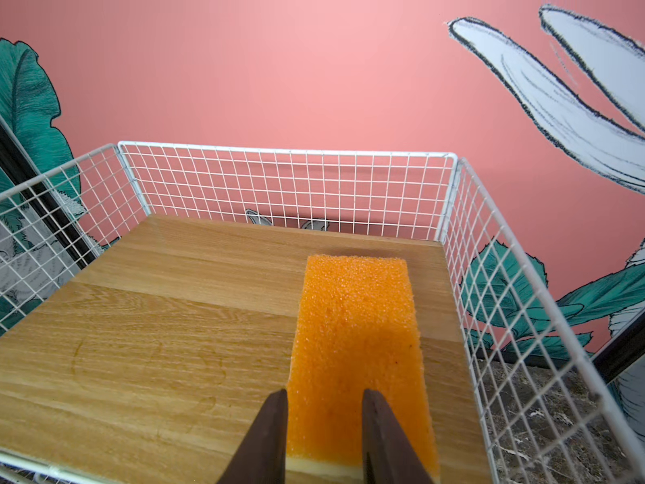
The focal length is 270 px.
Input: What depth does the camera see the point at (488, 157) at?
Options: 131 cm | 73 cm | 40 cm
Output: 40 cm
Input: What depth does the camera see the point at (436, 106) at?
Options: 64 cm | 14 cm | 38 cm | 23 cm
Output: 38 cm
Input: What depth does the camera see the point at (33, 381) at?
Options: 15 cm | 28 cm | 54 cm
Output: 15 cm
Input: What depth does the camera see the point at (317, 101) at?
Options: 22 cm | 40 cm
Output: 40 cm
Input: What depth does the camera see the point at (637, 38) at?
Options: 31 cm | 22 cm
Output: 31 cm
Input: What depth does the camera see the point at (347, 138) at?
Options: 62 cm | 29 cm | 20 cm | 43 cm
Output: 43 cm
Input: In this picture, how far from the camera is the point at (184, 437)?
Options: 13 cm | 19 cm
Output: 13 cm
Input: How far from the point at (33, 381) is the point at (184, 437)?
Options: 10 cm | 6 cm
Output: 10 cm
